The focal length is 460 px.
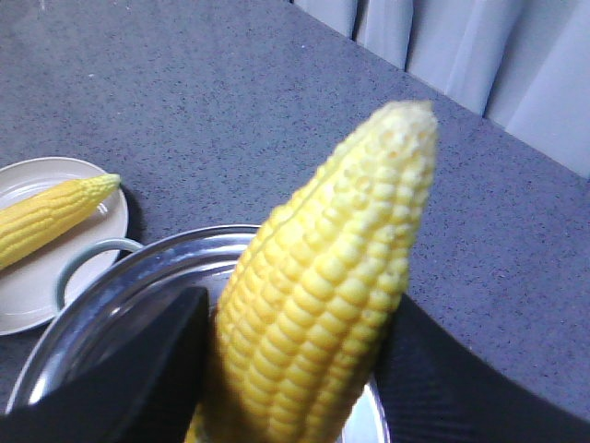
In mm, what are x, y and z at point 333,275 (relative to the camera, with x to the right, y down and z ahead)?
(7, 13, 92)

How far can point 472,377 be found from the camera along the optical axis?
79 millimetres

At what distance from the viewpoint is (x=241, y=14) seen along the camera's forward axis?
2.269 ft

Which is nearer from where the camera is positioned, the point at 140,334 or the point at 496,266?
the point at 140,334

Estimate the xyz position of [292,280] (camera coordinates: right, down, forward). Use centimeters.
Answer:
(-0.1, 1.5, 9.4)

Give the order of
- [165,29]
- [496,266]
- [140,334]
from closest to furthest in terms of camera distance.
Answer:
[140,334]
[496,266]
[165,29]

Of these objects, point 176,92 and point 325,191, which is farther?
point 176,92

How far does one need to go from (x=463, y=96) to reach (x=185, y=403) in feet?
1.661

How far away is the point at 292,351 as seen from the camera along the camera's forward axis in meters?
0.095

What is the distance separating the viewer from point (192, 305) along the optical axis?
0.338 ft

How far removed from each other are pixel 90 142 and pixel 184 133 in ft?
0.362

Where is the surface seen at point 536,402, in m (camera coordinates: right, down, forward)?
(0.037, 0.030, 0.071)

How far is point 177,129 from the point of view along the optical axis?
0.553 metres

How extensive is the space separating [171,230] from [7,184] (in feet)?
0.594

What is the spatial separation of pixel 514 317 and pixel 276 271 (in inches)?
14.84

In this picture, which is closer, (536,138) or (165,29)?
(536,138)

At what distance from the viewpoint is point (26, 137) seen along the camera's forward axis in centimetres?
55.2

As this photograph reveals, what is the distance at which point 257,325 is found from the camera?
0.319 ft

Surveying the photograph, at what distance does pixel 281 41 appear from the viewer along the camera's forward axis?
654 millimetres

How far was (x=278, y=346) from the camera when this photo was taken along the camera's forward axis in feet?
0.312

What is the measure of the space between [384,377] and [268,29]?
2.098 feet

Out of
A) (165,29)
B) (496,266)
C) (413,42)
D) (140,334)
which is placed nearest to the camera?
(140,334)

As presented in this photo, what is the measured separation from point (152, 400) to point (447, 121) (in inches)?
20.88
